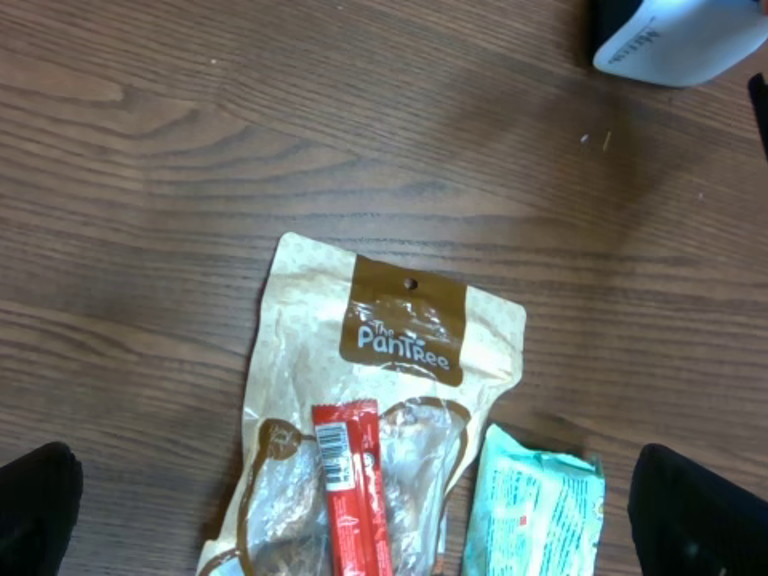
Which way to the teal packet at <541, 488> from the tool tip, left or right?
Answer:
Right
